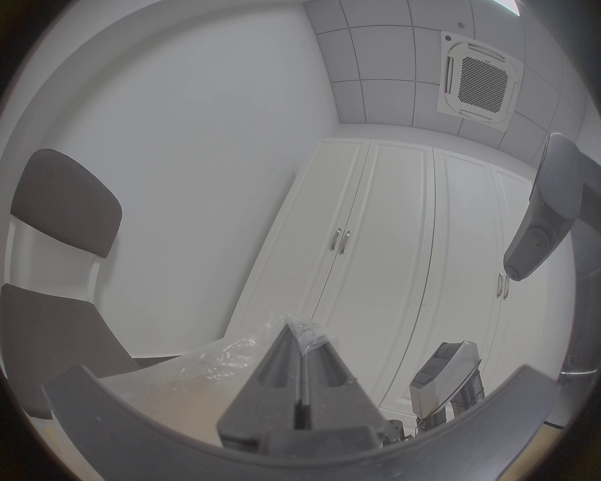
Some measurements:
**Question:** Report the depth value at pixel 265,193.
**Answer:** 1076 mm

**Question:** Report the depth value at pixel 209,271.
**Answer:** 838 mm

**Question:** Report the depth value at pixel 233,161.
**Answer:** 793 mm

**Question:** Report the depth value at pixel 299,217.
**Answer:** 864 mm

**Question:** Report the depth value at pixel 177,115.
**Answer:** 460 mm

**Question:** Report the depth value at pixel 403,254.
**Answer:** 608 mm

